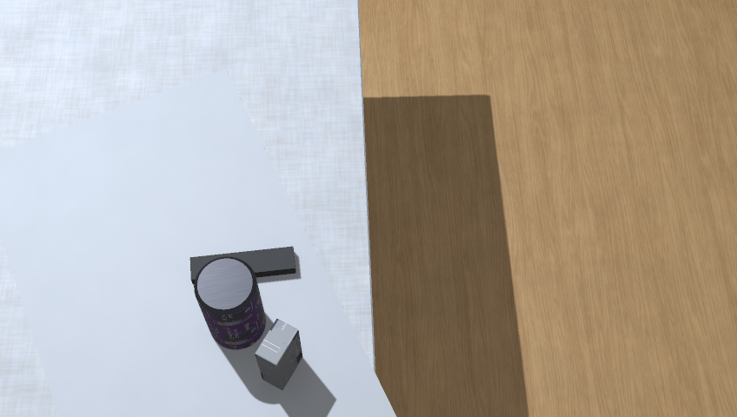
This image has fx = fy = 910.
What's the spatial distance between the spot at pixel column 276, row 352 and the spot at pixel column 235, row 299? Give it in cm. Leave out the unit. 7.1
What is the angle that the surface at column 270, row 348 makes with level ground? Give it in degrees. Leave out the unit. 0
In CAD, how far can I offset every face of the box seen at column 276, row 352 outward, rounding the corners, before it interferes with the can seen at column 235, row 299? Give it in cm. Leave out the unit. 2.7
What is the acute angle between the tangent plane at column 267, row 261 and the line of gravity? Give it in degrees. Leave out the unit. 90
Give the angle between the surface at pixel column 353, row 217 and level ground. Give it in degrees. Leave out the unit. 0
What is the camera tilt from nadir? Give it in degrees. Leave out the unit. 27
